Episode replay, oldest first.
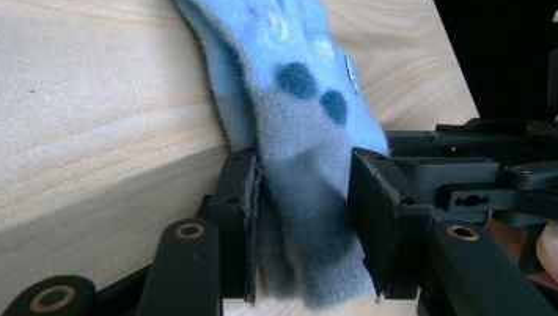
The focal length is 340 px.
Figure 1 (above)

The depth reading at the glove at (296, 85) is 9.5 centimeters.
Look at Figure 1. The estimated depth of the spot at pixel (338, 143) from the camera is 10.3 centimeters.
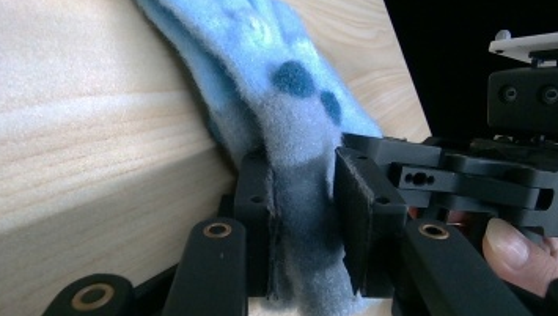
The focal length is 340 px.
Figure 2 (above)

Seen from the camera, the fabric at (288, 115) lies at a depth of 8.7 centimeters.
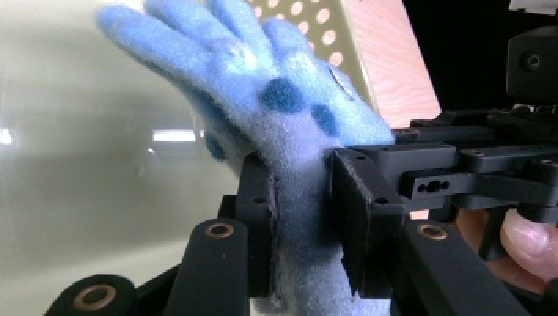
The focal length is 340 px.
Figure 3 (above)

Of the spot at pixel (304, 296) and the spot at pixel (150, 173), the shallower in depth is the spot at pixel (304, 296).
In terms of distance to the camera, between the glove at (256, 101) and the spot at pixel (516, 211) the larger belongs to the spot at pixel (516, 211).
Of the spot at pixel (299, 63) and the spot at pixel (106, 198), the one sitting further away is the spot at pixel (106, 198).
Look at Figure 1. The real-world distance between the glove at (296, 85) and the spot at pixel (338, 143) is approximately 2.2 centimeters.
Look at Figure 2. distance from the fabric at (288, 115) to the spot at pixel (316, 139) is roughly 1.2 centimeters
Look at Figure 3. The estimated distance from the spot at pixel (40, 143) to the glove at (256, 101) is 10.2 centimeters.
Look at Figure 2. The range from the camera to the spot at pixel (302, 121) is 8.9 centimeters.
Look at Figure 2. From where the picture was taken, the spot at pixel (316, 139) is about 9.5 centimeters away.
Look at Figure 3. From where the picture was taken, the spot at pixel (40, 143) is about 13.8 centimeters away.
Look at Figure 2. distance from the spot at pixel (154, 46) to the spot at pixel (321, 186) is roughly 6.3 centimeters
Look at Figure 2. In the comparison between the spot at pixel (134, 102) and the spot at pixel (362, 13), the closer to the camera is the spot at pixel (134, 102).
